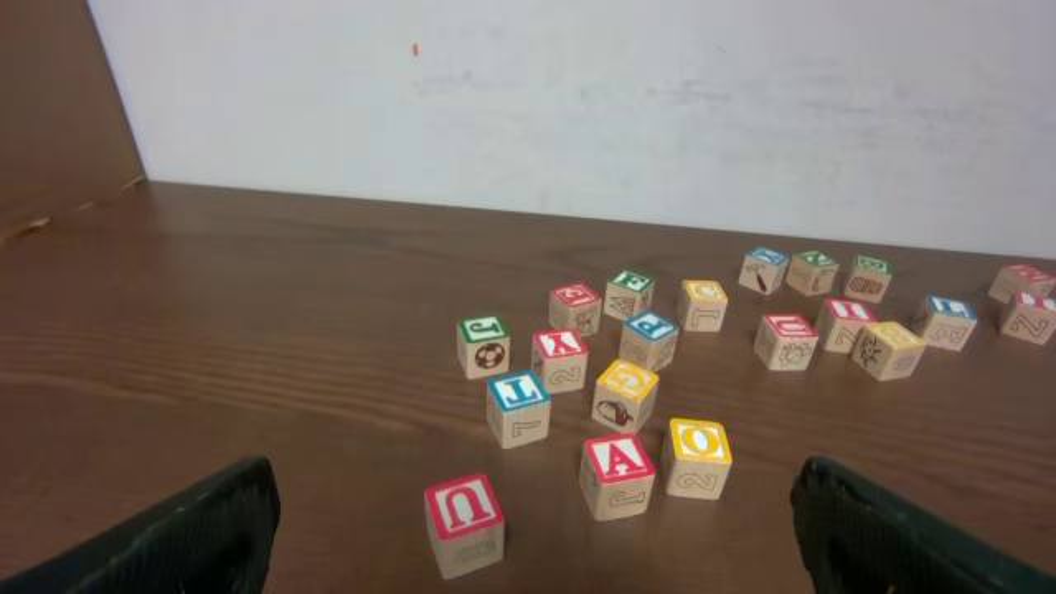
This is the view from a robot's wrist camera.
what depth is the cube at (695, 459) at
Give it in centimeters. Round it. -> Approximately 28 cm
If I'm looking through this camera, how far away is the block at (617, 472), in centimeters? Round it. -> Approximately 27 cm
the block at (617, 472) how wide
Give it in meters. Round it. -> Approximately 0.04 m
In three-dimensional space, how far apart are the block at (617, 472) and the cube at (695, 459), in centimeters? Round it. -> Approximately 4 cm
